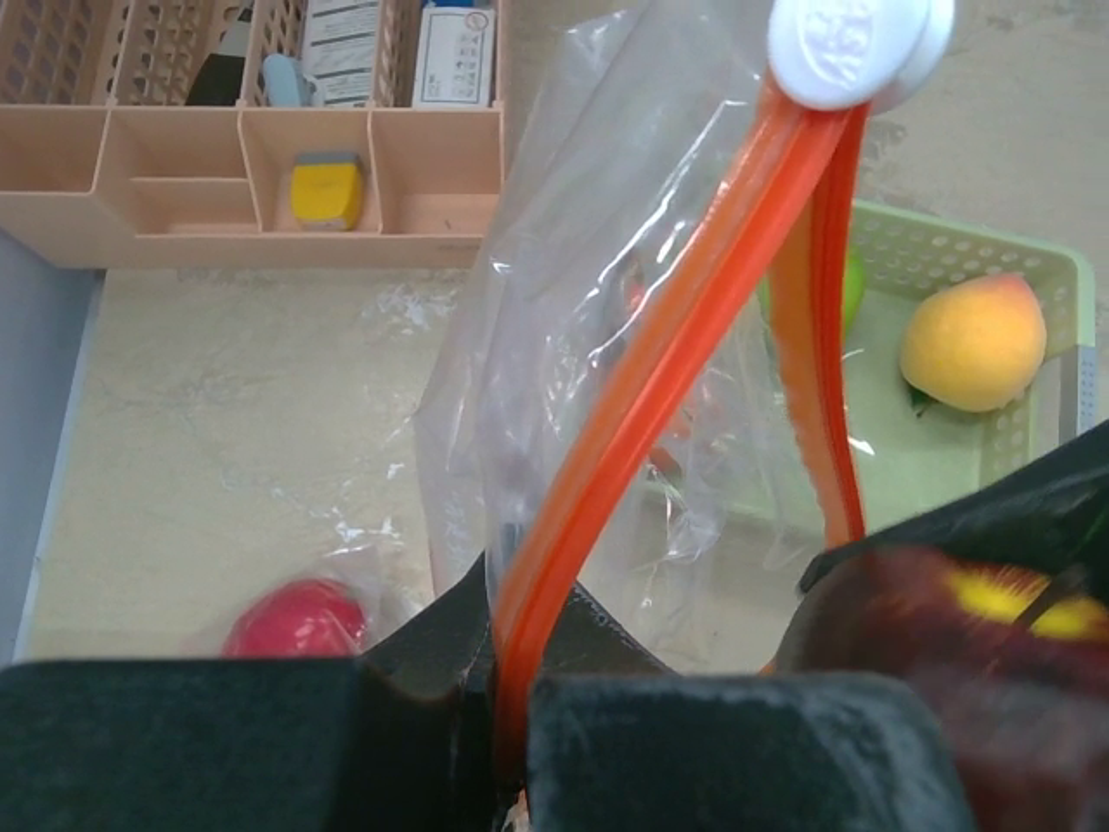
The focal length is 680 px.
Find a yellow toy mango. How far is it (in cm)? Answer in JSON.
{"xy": [976, 338], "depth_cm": 39.7}
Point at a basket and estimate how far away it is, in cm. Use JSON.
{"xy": [129, 177], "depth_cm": 42.5}
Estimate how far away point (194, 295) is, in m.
0.474
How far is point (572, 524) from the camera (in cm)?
7.0
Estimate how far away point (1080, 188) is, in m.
0.522
